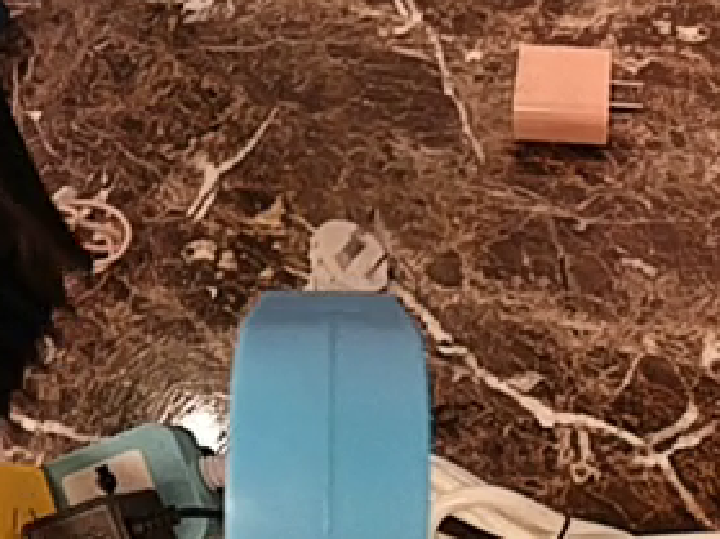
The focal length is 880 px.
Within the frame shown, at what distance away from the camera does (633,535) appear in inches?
11.04

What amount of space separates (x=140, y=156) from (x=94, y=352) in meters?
0.11

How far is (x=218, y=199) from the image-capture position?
1.341ft

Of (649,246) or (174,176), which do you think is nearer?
(649,246)

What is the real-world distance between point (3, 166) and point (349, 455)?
5.93 inches

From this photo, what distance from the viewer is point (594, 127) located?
1.204 feet

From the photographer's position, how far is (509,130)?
15.63 inches

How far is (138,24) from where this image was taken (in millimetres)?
478

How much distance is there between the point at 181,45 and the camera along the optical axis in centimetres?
46.3

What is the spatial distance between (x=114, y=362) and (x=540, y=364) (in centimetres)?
18.1

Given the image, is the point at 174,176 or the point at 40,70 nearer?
the point at 174,176

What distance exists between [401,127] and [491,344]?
116 mm

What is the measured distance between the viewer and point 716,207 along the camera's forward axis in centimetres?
35.8

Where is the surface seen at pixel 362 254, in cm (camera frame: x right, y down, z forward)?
(0.1, -0.6, 35.2)

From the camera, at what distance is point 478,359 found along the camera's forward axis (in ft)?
1.15

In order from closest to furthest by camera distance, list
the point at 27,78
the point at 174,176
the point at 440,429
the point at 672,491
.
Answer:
the point at 672,491 < the point at 440,429 < the point at 174,176 < the point at 27,78

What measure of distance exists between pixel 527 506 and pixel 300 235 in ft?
0.54

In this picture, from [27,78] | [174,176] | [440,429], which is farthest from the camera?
[27,78]

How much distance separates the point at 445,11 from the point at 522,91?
90 mm

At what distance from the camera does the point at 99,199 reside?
0.42m

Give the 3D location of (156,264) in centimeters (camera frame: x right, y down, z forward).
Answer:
(-9.3, -0.2, 39.9)

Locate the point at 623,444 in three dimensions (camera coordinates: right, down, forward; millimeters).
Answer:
(99, 67, 321)

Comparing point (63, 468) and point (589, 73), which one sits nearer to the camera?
point (63, 468)
